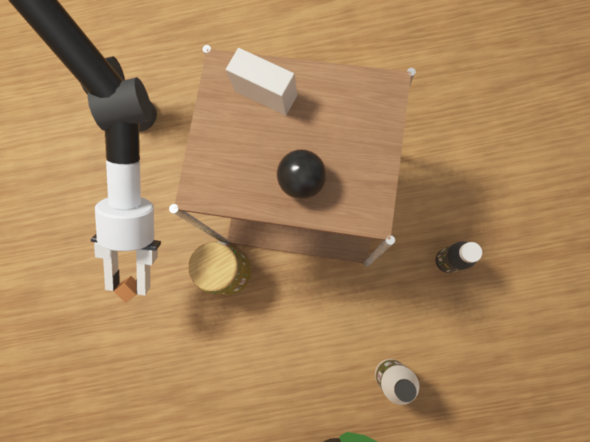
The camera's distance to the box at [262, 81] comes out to 52.2 centimetres.
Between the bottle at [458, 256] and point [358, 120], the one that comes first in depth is point [358, 120].
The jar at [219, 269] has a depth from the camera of 72.8 centimetres.
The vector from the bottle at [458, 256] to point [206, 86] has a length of 45.1 centimetres.
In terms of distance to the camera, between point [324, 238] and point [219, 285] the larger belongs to point [324, 238].
